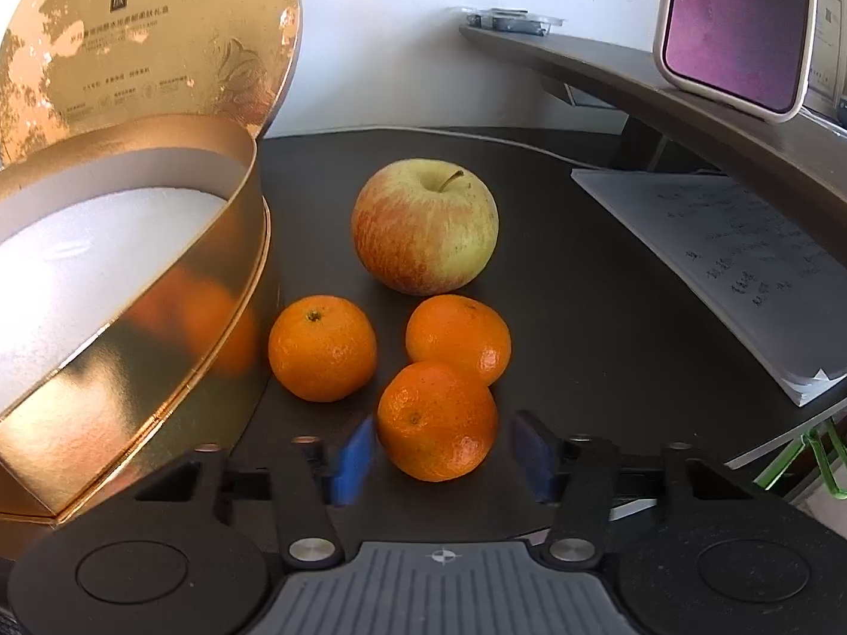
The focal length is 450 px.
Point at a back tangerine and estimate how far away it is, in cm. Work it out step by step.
Pixel: (457, 339)
Edge pixels: (409, 319), (511, 353)
Apparent size = sqrt((511 - 409)**2 + (353 - 319)**2) = 108 px
True size ~ 4.5 cm
Distance from the camera = focal length * true size / apparent size = 450 * 4.5 / 108 = 18.8 cm
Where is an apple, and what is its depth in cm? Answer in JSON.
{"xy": [424, 225], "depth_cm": 20.1}
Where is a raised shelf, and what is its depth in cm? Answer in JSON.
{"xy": [799, 162], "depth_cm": 10.6}
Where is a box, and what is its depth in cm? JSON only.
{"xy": [140, 371], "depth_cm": 10.9}
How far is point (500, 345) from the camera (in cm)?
17.7
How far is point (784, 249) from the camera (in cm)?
32.4
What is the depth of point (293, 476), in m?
0.078
